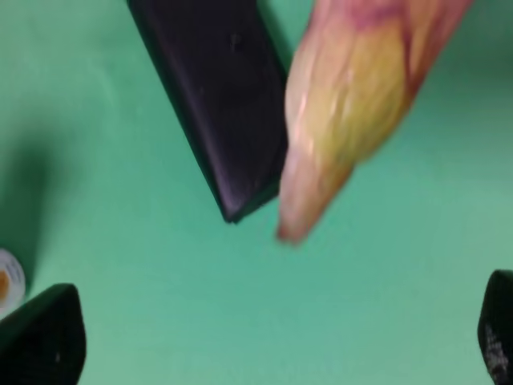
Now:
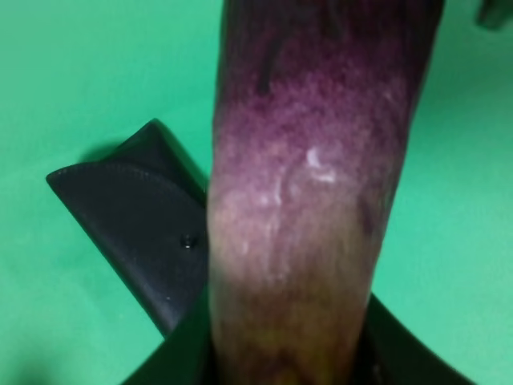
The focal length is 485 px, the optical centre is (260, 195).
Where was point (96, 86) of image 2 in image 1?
out of view
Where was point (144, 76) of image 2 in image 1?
out of view
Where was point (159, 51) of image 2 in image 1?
out of view
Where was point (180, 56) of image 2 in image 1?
out of view
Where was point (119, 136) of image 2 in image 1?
out of view
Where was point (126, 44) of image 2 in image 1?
out of view
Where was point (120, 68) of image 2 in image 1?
out of view
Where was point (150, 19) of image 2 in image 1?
out of view
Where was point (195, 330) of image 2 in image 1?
on the gripper
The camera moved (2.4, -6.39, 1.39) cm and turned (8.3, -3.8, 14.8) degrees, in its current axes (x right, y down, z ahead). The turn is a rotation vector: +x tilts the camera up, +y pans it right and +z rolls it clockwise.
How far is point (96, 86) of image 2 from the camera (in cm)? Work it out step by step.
Same point in image 1: out of view, so can't triangulate
Estimated depth ≈ 17.3 cm
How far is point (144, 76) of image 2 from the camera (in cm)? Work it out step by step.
Same point in image 1: out of view, so can't triangulate
Estimated depth ≈ 17.2 cm
